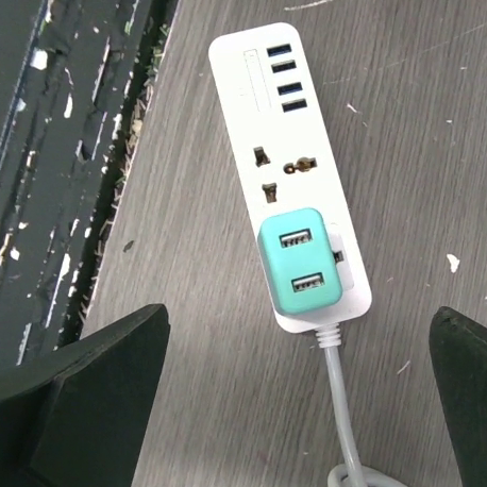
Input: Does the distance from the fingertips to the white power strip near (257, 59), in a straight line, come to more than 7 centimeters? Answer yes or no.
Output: yes
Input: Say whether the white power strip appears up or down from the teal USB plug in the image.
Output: up
